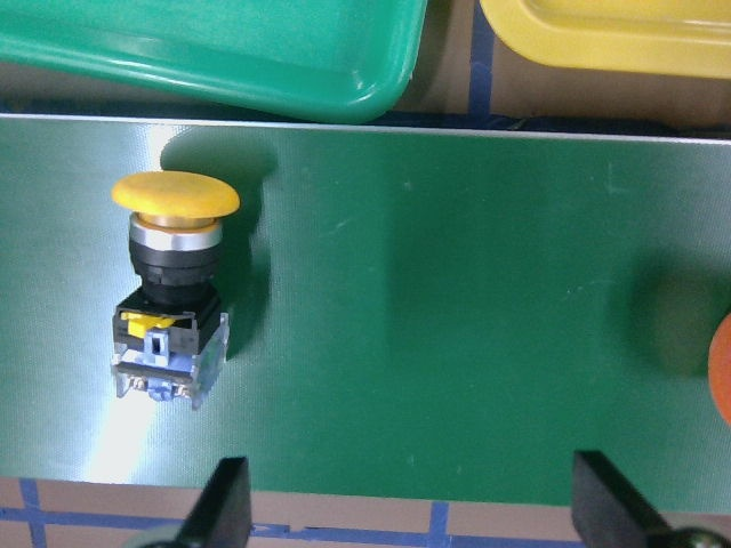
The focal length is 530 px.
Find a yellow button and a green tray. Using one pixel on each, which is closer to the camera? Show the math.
Yellow button: at (184, 194), depth ≈ 16.6 cm
Green tray: at (321, 59), depth ≈ 23.7 cm
Compare the depths: 16.6 < 23.7
Answer: yellow button
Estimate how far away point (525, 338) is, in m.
0.20
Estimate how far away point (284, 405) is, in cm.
21.1
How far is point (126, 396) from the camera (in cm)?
21.3
